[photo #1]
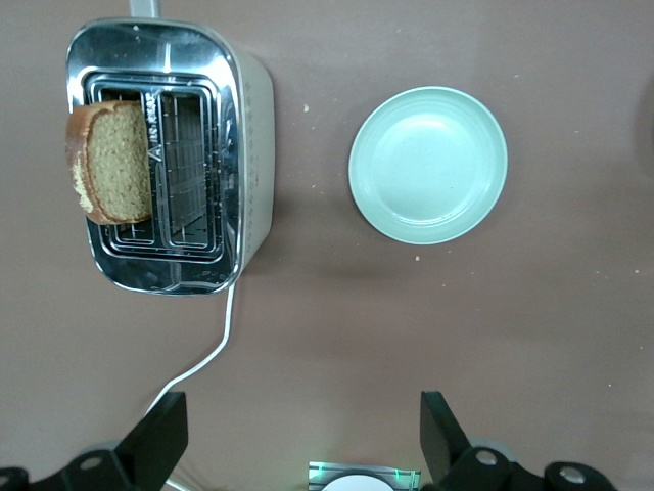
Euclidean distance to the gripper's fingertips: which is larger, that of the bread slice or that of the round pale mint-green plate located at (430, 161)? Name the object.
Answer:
round pale mint-green plate
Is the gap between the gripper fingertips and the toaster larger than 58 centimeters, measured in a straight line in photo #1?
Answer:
no
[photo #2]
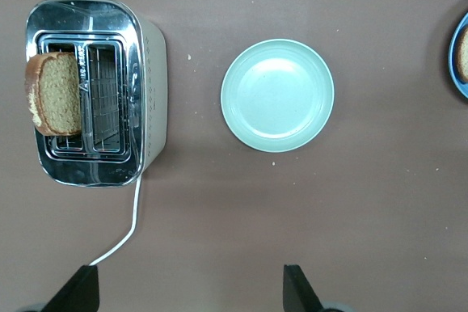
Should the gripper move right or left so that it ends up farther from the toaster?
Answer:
right
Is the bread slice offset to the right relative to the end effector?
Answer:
no
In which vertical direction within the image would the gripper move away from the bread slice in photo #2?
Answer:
down
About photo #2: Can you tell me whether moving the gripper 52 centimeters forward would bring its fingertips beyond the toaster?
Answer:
yes
